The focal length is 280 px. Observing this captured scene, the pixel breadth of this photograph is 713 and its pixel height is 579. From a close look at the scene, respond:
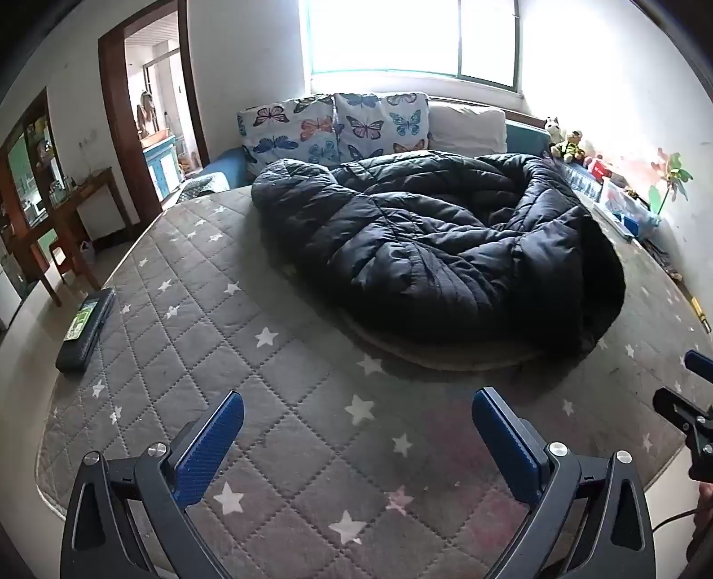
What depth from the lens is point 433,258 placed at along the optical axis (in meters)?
0.260

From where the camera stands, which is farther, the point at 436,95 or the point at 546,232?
the point at 436,95

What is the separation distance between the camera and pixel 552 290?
7.86 inches

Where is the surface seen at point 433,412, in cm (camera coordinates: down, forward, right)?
(10.4, 21.5, 6.6)

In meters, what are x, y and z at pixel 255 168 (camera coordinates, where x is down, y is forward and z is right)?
(-0.909, 1.841, -0.745)

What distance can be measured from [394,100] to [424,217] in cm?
187.8

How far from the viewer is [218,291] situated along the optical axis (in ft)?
1.117

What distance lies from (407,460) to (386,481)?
0.024m

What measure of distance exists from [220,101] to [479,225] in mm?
2529

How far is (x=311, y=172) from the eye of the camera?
18.46 inches

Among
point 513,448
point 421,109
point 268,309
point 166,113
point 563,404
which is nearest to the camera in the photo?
point 513,448

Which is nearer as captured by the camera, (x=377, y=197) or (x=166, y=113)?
(x=377, y=197)

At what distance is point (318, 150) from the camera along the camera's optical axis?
183.5 centimetres

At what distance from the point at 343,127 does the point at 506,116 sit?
1.511 m

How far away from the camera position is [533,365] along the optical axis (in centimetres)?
24.1

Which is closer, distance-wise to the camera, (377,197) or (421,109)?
(377,197)

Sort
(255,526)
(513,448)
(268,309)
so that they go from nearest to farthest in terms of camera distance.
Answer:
(513,448)
(255,526)
(268,309)

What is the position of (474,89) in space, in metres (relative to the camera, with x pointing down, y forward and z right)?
(-2.102, 2.144, 1.190)

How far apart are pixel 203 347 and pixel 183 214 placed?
0.432 meters

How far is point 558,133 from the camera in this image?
169.9 centimetres

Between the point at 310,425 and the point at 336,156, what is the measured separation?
197.7cm

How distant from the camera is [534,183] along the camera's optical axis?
37.2 cm

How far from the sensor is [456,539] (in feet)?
0.434
